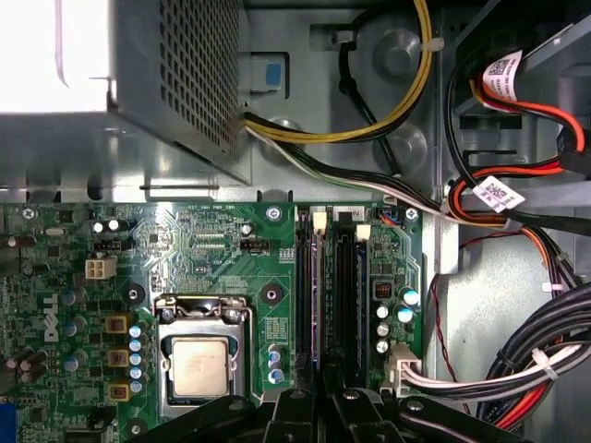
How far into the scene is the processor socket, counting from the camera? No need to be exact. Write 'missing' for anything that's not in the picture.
About 0.19 m from the camera.
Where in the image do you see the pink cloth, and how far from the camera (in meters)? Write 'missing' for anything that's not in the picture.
missing
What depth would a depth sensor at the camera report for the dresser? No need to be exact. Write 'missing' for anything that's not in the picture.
missing
